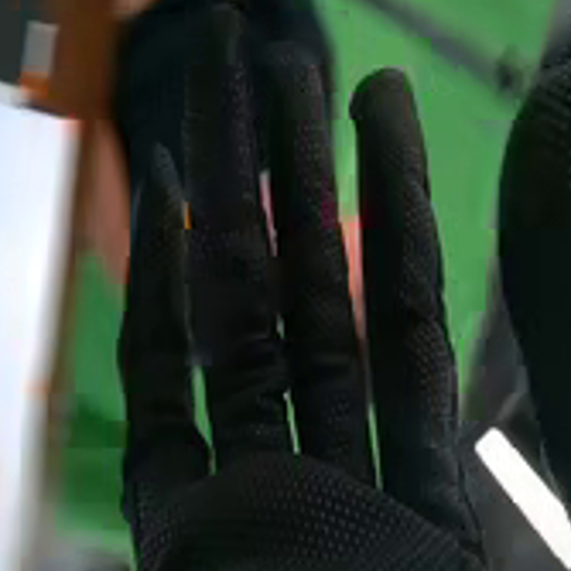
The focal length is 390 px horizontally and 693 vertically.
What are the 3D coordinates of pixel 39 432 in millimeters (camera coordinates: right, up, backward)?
(-252, -85, -402)

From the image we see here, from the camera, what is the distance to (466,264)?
56.74 inches

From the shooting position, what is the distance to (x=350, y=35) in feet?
4.43

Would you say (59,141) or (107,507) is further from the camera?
(107,507)

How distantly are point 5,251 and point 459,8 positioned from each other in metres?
1.39

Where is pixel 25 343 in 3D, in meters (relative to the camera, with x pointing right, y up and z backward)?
(-0.232, -0.029, -0.350)

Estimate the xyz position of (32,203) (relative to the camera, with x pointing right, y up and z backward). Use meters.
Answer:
(-0.210, 0.039, -0.326)

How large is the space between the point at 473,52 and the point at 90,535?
1472 millimetres

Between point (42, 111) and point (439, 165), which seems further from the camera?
point (439, 165)

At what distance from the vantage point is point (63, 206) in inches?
14.65

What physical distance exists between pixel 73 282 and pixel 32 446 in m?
0.10

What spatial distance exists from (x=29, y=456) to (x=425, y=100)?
53.28 inches

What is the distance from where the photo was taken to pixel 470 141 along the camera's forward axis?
1.42 meters

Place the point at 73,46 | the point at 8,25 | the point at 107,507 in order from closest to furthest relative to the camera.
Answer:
1. the point at 8,25
2. the point at 73,46
3. the point at 107,507

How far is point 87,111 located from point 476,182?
54.77 inches

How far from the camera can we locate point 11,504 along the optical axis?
0.37 meters

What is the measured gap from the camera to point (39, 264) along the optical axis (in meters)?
0.35

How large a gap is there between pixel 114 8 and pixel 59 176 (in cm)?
12.3

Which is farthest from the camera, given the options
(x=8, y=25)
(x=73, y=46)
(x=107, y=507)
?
(x=107, y=507)

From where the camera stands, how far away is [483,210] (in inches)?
56.37

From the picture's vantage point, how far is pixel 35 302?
13.95 inches

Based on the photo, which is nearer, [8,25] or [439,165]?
[8,25]

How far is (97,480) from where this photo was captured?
1.40m
